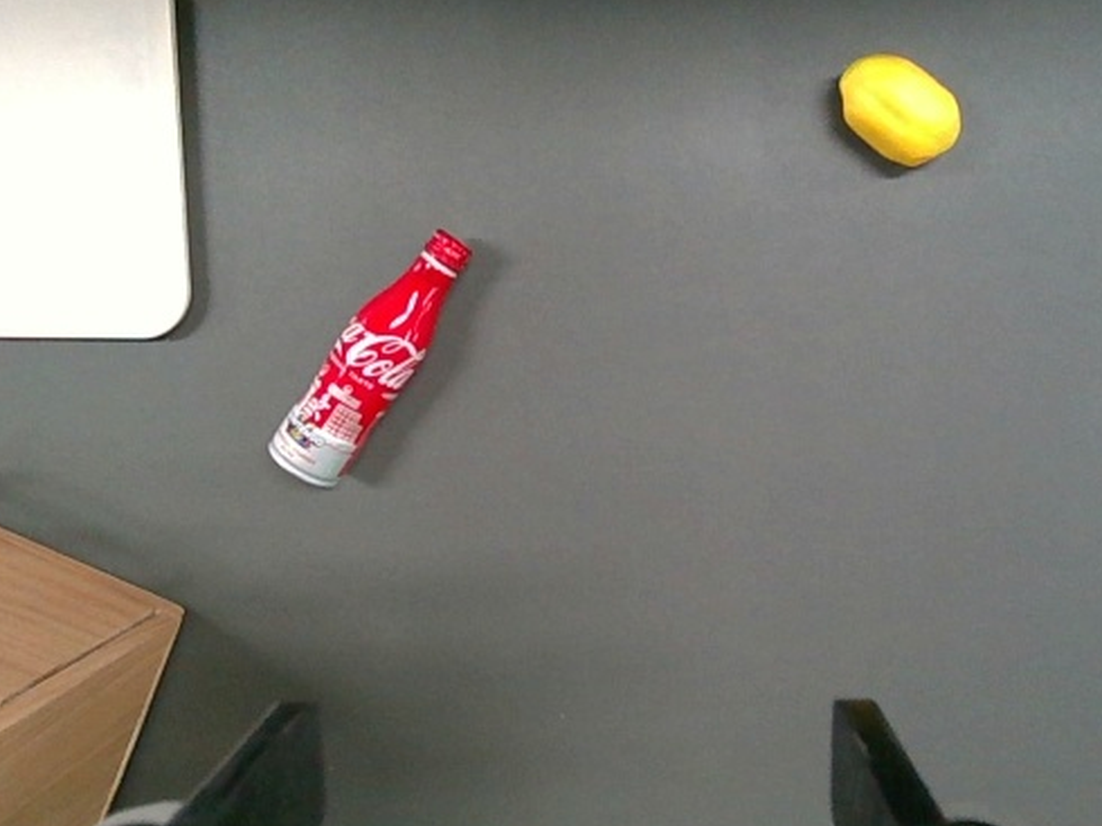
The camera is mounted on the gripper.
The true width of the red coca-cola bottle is 2.0 inches.
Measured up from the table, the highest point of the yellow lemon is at 1.8 inches.
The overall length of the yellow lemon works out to 3.1 inches.
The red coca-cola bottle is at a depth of 21.9 inches.
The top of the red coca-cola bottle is 2.0 inches above the table.
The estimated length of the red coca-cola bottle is 7.3 inches.
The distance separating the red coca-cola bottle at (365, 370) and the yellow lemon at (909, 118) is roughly 14.8 inches.
